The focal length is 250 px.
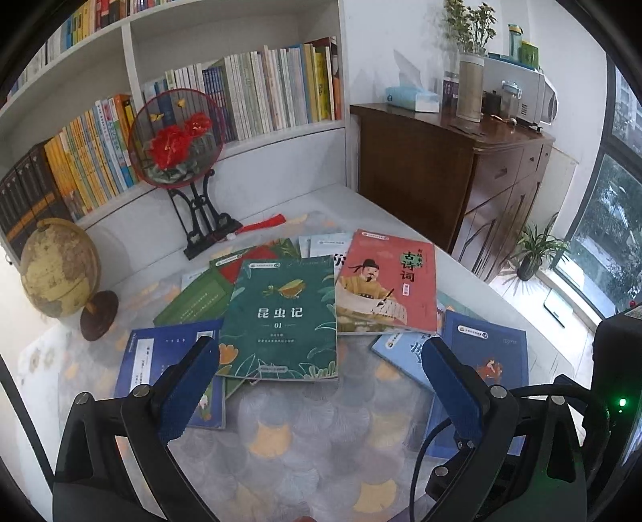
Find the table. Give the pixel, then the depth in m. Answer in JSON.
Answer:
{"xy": [461, 276], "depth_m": 0.419}

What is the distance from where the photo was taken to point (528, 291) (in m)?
1.22

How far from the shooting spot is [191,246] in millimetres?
517

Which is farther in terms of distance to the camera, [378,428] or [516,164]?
[516,164]

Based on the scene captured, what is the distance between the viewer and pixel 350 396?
28.6cm

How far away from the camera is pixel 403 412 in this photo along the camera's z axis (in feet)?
0.86

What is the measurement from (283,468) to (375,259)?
36.5cm

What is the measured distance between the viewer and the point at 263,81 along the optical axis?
1.489 feet

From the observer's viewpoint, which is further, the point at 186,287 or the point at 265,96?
the point at 265,96

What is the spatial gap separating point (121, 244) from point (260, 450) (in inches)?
20.54

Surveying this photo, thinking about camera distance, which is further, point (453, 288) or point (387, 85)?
point (387, 85)

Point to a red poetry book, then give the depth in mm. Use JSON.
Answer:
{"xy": [387, 281], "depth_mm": 397}

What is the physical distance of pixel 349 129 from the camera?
0.61 metres

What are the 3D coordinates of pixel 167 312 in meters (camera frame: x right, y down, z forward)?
(-0.274, 0.080, 0.384)

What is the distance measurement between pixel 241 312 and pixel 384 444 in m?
0.27

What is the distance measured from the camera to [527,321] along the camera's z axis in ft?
1.08

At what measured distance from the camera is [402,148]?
51.4 centimetres

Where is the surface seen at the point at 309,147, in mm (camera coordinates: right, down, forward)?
(-21, -313, 588)

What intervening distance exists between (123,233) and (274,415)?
1.642 ft
